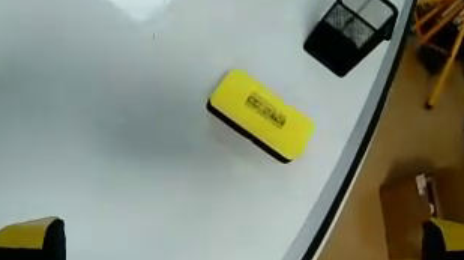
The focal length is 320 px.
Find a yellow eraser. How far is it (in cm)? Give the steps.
Location: (277, 126)
Opposite edges: (219, 86), (305, 147)
Size in pixels = √((305 − 219)² + (147 − 86)²) = 105 px
Real size ≈ 10.7 cm
Depth = focal length × real size / size in pixels = 320 × 10.7 / 105 = 32.6 cm
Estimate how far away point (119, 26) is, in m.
0.34
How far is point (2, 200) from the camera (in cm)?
21.6
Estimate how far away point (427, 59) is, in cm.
185.0
